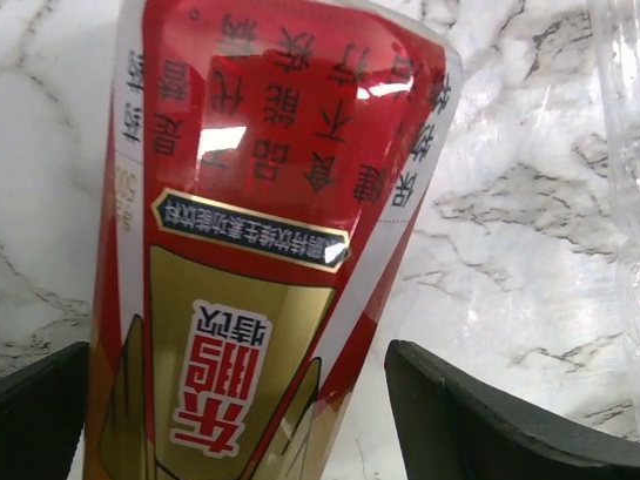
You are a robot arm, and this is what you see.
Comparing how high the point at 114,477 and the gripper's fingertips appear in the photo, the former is lower.
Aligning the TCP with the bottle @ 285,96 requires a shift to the right.
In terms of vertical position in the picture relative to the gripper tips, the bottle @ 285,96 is further up.
